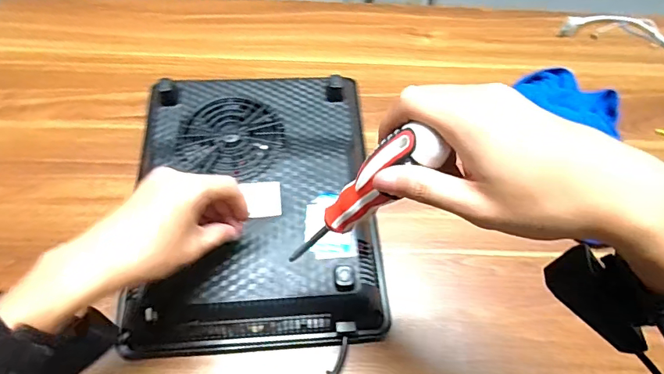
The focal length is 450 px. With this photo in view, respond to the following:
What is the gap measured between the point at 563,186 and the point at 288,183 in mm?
314

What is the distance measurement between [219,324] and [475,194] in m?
0.32

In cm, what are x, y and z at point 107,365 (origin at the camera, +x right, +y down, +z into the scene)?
(-21.9, 17.4, 43.5)

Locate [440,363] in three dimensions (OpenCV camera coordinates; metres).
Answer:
(0.113, 0.184, 0.466)

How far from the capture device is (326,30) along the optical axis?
0.69 metres

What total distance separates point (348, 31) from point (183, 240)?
0.47 meters

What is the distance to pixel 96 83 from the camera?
0.62m

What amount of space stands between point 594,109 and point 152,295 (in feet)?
1.96

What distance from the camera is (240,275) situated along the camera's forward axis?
43.4 cm

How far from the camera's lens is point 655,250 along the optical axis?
0.700 feet

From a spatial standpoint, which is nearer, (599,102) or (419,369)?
(419,369)

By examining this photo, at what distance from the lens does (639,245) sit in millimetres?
215

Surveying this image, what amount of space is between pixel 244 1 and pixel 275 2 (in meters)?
0.05

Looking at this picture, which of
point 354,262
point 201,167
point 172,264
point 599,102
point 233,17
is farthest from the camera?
point 233,17

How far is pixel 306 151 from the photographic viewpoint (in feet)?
1.68

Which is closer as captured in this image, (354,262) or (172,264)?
(172,264)

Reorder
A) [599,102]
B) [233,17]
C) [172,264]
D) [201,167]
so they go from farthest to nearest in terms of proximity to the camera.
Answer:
[233,17], [599,102], [201,167], [172,264]

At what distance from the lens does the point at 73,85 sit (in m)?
0.61

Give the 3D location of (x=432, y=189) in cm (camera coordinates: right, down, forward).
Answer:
(5.5, 0.2, 24.3)

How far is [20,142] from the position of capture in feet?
1.85

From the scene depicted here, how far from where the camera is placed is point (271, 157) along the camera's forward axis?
0.51 metres

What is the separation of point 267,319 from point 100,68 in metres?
0.44

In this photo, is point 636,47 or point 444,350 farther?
point 636,47
